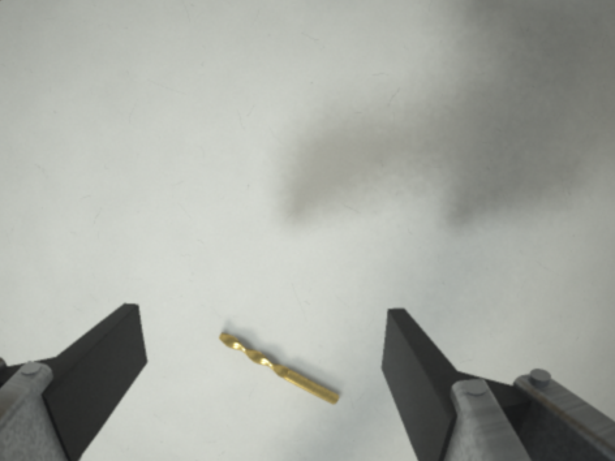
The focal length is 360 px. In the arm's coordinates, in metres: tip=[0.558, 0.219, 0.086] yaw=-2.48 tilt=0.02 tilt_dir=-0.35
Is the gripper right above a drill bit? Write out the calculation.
Drill bit: at (282, 370)
Spot straight below the gripper: (278, 258)
Error right in the image ~ 0.001 m
Error up in the image ~ -0.067 m
Image right, in the arm's axes = (cos(yaw), sin(yaw)) = (cos(-2.48), sin(-2.48)) = (-0.789, -0.614)
Image up, in the arm's axes = (-sin(yaw), cos(yaw)) = (0.614, -0.789)
Move = error right * image right + error up * image up = 0.001 * (-0.789, -0.614) + (-0.067) * (0.614, -0.789) = (-0.042, 0.052) m
New position = tip + move = (0.558, 0.219) + (-0.042, 0.052) = (0.516, 0.271) m
Distance to move = sqrt((-0.042)**2 + 0.052**2) = 0.067 m
Lined up (within 0.02 m)? 0.067 >= 0.02, so no
